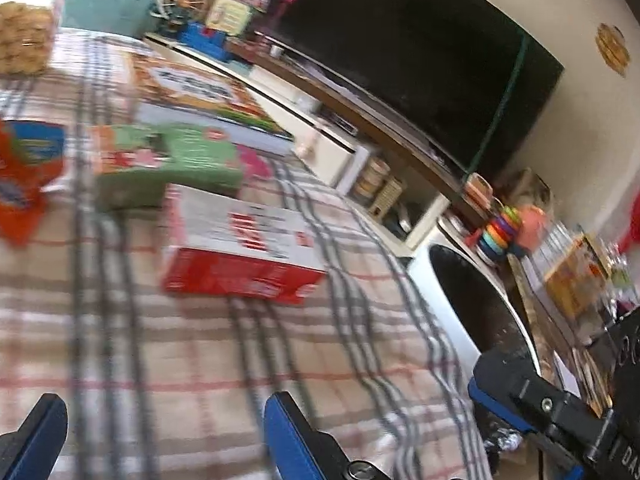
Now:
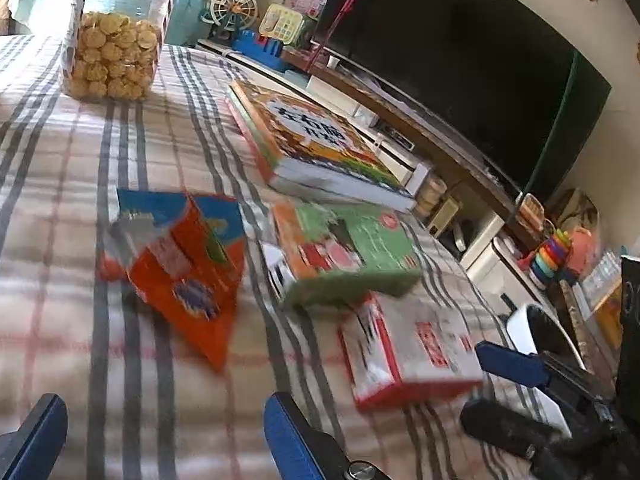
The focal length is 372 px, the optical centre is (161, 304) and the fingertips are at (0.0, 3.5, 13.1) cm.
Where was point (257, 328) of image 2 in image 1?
[67, 220]
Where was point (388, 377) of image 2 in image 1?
[174, 247]
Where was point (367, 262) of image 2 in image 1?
[175, 163]
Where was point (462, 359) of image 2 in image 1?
[294, 250]
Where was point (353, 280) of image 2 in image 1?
[155, 175]
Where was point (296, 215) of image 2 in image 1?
[113, 133]
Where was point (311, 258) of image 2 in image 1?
[115, 160]
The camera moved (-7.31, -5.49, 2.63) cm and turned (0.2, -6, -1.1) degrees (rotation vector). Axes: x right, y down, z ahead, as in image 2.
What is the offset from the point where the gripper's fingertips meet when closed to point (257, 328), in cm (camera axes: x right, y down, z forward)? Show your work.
Same point in image 1: (67, 220)
Lens distortion: small
Corrected for the turn = (67, 220) rotated by (-0.2, 6, 1.1) degrees = (109, 222)
Shift in x = 109 - 257 = -148 px
Pixels from centre = 109 - 161 = -52 px
Depth = (focal length · move right - pixels from centre · move ahead) / shift = (372 · (-7.31) - (-52) · 2.63) / (-148) = (-2719.32 - (-136.76)) / (-148) = -2582.56 / (-148) = 17.4 cm
Right of the camera = (x - centre x) · depth / focal length = (257 - 161) · 17.4 / 372 = 4.5 cm
Down from the camera = (y - centre y) · depth / focal length = (328 - 304) · 17.4 / 372 = 1.1 cm
From the fingertips = (right, down, depth) - fingertips = (4.5, 1.1, 17.4) - (0.0, 3.5, 13.1) = (4.5, -2.4, 4.3) cm
Would the fingertips close on that exact spot? no
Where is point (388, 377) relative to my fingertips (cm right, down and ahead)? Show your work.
Same point in image 1: (174, 247)
Lens distortion: too large to triangulate
Depth by eye ≈ 13.4 cm
Right of the camera ≈ 9.6 cm
Down from the camera ≈ 3.1 cm
From the fingertips = (right, down, depth) - fingertips = (9.6, 3.1, 13.4) - (0.0, 3.5, 13.1) = (9.6, -0.4, 0.3) cm
Would the fingertips close on that exact spot? no
